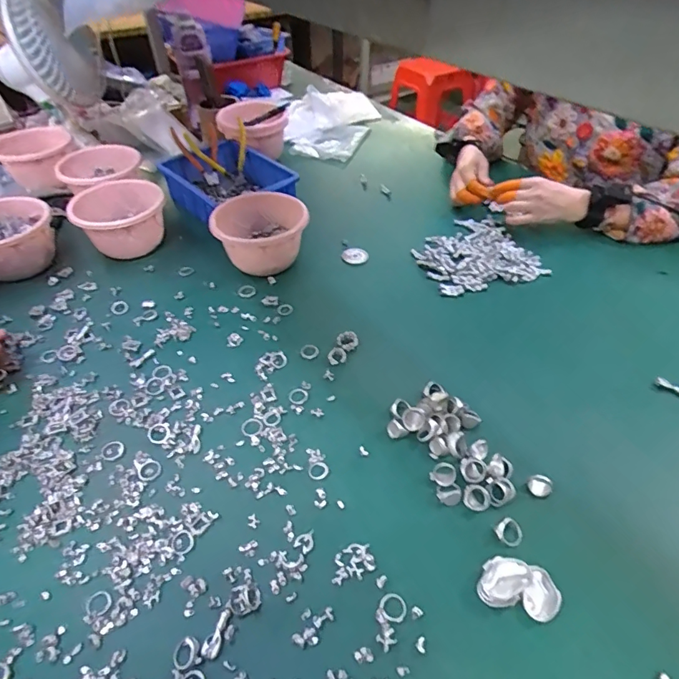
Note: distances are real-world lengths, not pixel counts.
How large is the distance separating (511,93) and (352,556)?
37.92 inches

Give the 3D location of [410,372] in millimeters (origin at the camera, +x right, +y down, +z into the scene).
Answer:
(91, 43, 606)

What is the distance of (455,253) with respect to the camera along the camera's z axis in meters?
0.78

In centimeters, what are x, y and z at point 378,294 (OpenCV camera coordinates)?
(6.0, -6.9, 72.4)

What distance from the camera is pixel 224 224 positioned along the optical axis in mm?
751

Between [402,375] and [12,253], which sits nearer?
[402,375]

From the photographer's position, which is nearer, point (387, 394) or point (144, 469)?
point (144, 469)

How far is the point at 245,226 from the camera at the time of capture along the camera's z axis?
77.6 centimetres

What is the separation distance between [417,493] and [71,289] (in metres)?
0.60

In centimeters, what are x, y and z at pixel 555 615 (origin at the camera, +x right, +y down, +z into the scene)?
(18.8, 23.9, 41.0)

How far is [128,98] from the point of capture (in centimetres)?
95.4

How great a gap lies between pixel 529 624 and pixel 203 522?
31.7cm

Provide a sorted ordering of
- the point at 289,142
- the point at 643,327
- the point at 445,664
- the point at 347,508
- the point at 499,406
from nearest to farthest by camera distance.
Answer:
the point at 445,664
the point at 347,508
the point at 499,406
the point at 643,327
the point at 289,142

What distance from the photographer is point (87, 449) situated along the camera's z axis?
539 millimetres

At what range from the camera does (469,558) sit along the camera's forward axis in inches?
17.73

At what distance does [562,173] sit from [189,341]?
792 millimetres

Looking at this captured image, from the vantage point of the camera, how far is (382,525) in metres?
0.48

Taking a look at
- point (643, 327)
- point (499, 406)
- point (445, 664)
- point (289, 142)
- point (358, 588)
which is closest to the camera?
point (445, 664)

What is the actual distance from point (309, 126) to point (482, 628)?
1.05 m

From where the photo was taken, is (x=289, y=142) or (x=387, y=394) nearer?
(x=387, y=394)

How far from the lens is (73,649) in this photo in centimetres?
40.2

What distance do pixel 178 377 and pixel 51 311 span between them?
9.57 inches

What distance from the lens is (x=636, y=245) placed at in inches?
31.41
